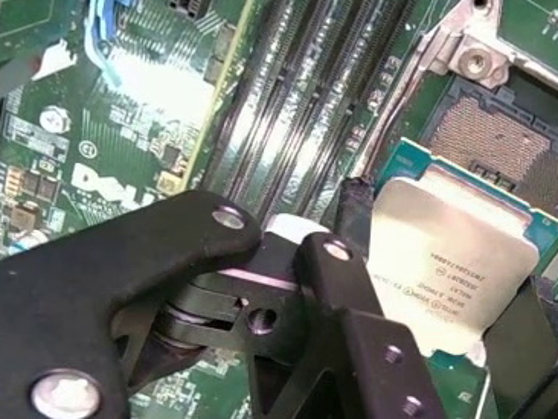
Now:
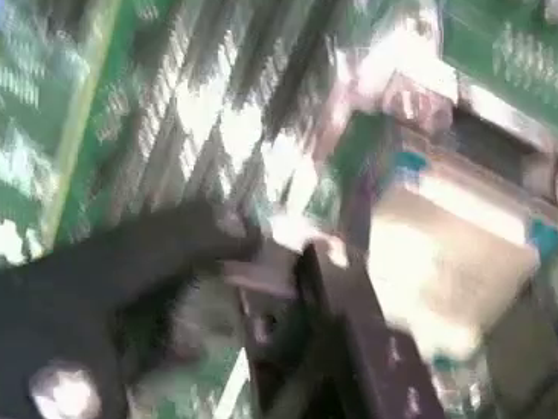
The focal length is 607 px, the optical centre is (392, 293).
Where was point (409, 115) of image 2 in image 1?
[473, 71]
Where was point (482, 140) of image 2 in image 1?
[533, 93]
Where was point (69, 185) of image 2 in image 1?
[206, 128]
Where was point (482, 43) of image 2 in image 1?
[534, 10]
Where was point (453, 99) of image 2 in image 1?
[510, 58]
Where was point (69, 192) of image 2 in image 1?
[204, 135]
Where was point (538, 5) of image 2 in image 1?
out of view
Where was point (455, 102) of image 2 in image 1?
[511, 61]
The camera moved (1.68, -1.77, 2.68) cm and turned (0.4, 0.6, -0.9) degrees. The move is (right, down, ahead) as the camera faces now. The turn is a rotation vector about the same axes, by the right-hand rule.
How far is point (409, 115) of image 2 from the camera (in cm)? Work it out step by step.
Same point in image 1: (473, 71)
Lens distortion: small
With the camera's turn undone = (473, 71) rotated by (-0.4, -0.6, 0.9) degrees = (470, 77)
Shift in x = 470 - 409 = 61 px
Pixels from centre = 470 - 392 = 78 px
Depth = (focal length * move right - pixels from centre * move ahead) / shift = (607 * 1.68 - 78 * 2.68) / 61 = (1019.76 - 209.04) / 61 = 810.72 / 61 = 13.3 cm
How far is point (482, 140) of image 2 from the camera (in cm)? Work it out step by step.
Same point in image 1: (533, 93)
Lens distortion: small
With the camera's turn undone = (533, 93) rotated by (-0.4, -0.6, 0.9) degrees = (529, 100)
Shift in x = 529 - 482 = 47 px
Pixels from centre = 529 - 392 = 137 px
Depth = (focal length * move right - pixels from centre * move ahead) / shift = (607 * 1.68 - 137 * 2.68) / 47 = (1019.76 - 367.16) / 47 = 652.6 / 47 = 13.9 cm
